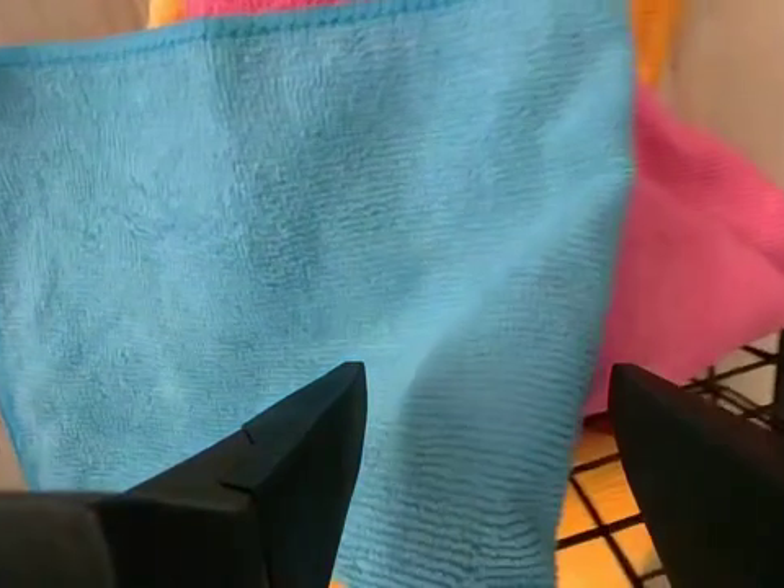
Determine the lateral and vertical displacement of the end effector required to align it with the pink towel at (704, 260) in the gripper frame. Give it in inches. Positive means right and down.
(2.6, -0.5)

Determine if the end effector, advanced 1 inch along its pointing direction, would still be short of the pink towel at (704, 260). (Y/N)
Y

